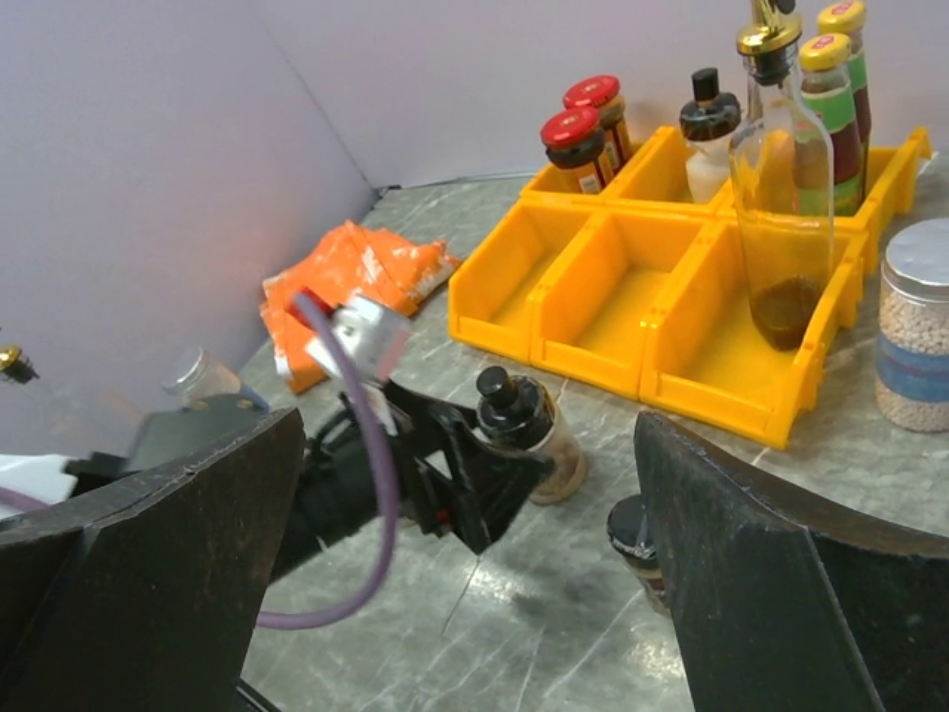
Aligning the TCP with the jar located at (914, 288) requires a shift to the right.
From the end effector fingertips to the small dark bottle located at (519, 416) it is 279 millimetres.
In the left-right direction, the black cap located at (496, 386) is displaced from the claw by 11 millimetres to the right.
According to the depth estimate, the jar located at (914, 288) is 329 millimetres from the camera.
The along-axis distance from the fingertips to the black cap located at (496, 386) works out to 169 millimetres.
